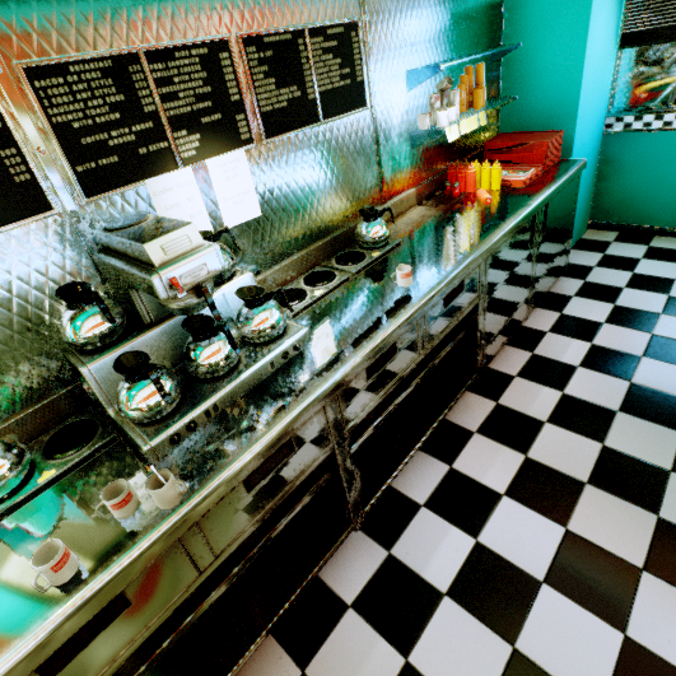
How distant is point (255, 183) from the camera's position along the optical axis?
219 cm

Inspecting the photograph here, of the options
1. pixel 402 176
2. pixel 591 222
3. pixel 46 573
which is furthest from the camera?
pixel 591 222

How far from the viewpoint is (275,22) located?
199 centimetres

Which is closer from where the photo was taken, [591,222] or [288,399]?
[288,399]

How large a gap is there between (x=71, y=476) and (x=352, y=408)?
45.9 inches

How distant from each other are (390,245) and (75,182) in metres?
1.77

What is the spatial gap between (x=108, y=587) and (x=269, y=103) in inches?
86.0

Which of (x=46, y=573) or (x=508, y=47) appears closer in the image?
(x=46, y=573)

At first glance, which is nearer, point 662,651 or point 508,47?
point 662,651

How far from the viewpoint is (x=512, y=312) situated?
10.9 feet

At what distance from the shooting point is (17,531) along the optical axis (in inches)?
54.6

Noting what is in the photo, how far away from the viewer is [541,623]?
194 cm

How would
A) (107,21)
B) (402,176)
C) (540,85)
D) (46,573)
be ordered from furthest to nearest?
(540,85), (402,176), (107,21), (46,573)

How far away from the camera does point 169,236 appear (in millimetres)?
1372

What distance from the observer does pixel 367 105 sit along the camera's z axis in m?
2.62

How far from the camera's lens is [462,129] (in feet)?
10.1

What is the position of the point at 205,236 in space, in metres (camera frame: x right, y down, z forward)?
(-0.63, -0.49, 1.88)

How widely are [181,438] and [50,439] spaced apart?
0.57m

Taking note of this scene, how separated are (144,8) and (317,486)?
2.26 m

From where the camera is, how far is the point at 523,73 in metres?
3.70

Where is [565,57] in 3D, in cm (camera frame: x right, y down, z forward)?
(197, -243, 344)

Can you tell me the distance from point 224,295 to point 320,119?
50.8 inches

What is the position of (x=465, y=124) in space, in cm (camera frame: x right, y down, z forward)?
(98, -166, 308)
